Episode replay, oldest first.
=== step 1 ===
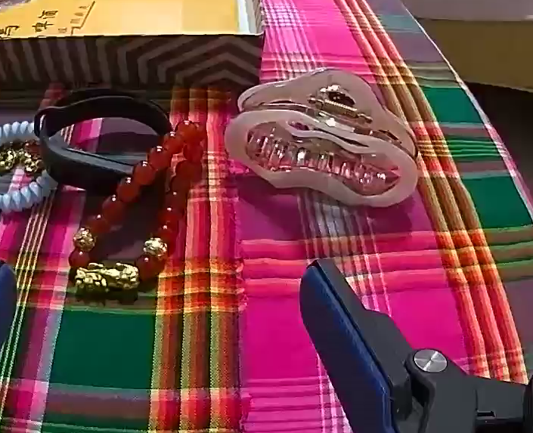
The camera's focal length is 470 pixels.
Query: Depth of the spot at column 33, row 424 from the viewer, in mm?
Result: The spot at column 33, row 424 has a depth from the camera of 137 mm.
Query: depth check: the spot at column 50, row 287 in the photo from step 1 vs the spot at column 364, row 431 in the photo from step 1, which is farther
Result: Between the spot at column 364, row 431 in the photo from step 1 and the spot at column 50, row 287 in the photo from step 1, the one that lies farther from the camera is the spot at column 50, row 287 in the photo from step 1.
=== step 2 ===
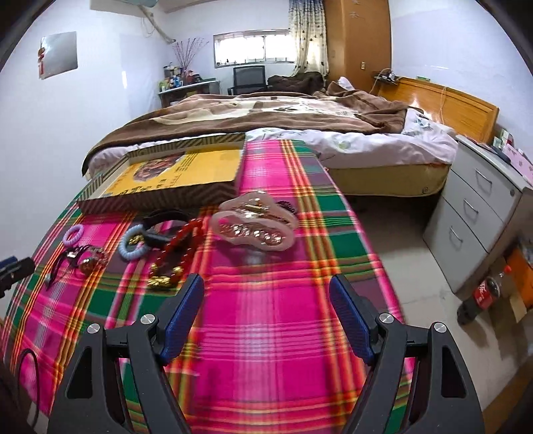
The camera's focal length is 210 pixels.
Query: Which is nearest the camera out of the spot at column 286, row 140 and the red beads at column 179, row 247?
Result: For the spot at column 286, row 140 versus the red beads at column 179, row 247, closer to the camera is the red beads at column 179, row 247.
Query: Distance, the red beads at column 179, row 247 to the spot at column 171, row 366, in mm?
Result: The distance separating the red beads at column 179, row 247 and the spot at column 171, row 366 is roughly 128 mm.
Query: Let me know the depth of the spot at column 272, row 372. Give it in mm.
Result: The depth at the spot at column 272, row 372 is 121 mm.
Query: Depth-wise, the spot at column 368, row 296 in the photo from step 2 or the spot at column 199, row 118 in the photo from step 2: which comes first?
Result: From the camera's viewpoint, the closer of the spot at column 368, row 296 in the photo from step 2 and the spot at column 199, row 118 in the photo from step 2 is the spot at column 368, row 296 in the photo from step 2.
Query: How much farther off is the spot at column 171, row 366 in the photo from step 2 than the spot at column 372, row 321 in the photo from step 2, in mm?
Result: The distance from the camera to the spot at column 171, row 366 in the photo from step 2 exceeds that to the spot at column 372, row 321 in the photo from step 2 by 52 mm.
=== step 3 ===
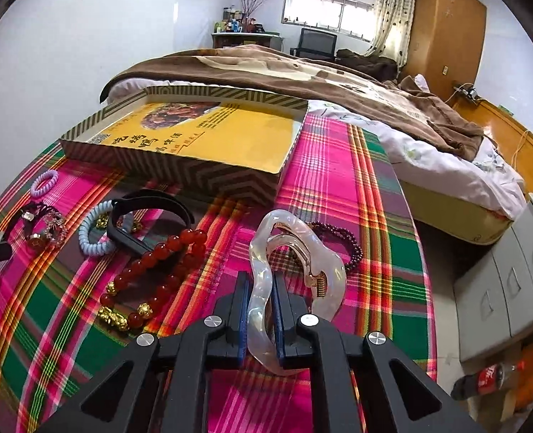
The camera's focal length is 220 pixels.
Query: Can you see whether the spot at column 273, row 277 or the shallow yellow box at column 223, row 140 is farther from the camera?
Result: Of the spot at column 273, row 277 and the shallow yellow box at column 223, row 140, the more distant from the viewpoint is the shallow yellow box at column 223, row 140.
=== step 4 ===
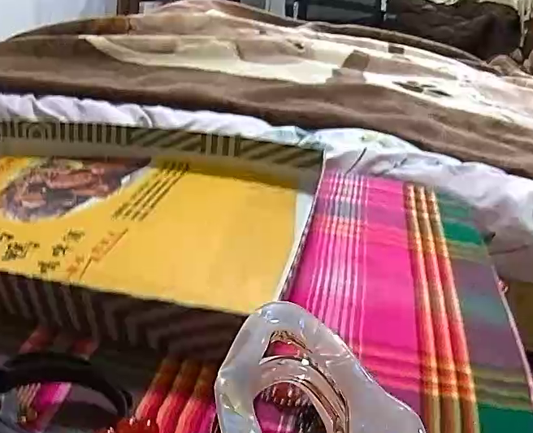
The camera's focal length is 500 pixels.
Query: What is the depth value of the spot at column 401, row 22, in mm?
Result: The distance from the camera to the spot at column 401, row 22 is 2346 mm.
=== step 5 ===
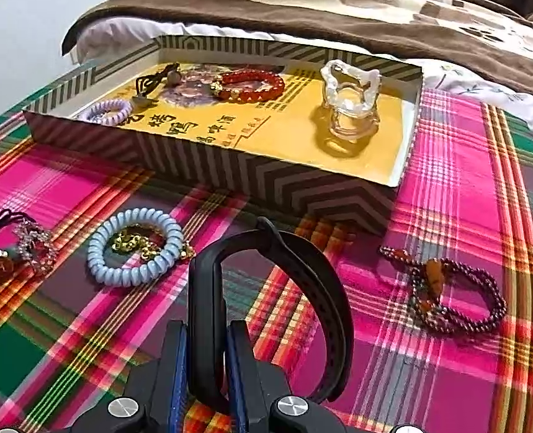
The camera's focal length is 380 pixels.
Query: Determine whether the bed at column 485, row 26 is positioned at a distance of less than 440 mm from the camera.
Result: No.
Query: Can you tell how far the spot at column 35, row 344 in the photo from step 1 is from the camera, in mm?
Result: The camera is separated from the spot at column 35, row 344 in the photo from step 1 by 156 mm.
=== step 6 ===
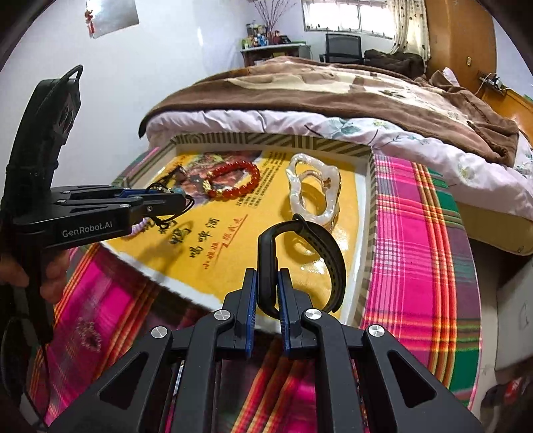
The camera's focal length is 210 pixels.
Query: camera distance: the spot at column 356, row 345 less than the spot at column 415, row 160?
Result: Yes.
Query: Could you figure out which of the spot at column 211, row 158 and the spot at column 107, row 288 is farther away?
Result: Of the spot at column 211, row 158 and the spot at column 107, row 288, the camera is farther from the spot at column 211, row 158.
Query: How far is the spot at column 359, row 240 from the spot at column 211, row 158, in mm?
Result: The spot at column 211, row 158 lies at a distance from the spot at column 359, row 240 of about 247 mm.
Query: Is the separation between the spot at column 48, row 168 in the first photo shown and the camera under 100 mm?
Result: No.
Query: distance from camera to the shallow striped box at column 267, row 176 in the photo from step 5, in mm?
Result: The camera is separated from the shallow striped box at column 267, row 176 in the photo from step 5 by 225 mm.
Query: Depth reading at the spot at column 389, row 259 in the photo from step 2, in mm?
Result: Looking through the camera, the spot at column 389, row 259 in the photo from step 2 is about 798 mm away.
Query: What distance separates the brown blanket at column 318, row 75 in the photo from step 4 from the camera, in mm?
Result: The brown blanket at column 318, row 75 in the photo from step 4 is at a depth of 1061 mm.
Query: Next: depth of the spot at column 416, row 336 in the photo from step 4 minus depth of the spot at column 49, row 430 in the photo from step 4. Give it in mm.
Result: Subtracting the depth of the spot at column 49, row 430 in the photo from step 4 from that of the spot at column 416, row 336 in the photo from step 4 gives 81 mm.
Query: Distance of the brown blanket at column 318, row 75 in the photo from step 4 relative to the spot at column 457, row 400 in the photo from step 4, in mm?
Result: The segment joining the spot at column 457, row 400 in the photo from step 4 and the brown blanket at column 318, row 75 in the photo from step 4 has a length of 924 mm.
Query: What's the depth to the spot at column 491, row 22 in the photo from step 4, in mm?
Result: The estimated depth of the spot at column 491, row 22 in the photo from step 4 from the camera is 2246 mm.
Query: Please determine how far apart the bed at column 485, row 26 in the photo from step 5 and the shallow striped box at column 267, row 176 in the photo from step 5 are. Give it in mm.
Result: The distance from the bed at column 485, row 26 in the photo from step 5 to the shallow striped box at column 267, row 176 in the photo from step 5 is 1226 mm.
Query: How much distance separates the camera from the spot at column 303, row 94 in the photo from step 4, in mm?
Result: The distance between the lens and the spot at column 303, row 94 in the photo from step 4 is 898 mm.
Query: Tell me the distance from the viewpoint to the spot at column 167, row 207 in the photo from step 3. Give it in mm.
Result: Seen from the camera, the spot at column 167, row 207 in the photo from step 3 lies at a depth of 154 mm.
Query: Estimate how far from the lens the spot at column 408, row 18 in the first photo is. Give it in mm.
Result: From the look of it, the spot at column 408, row 18 in the first photo is 352 mm from the camera.
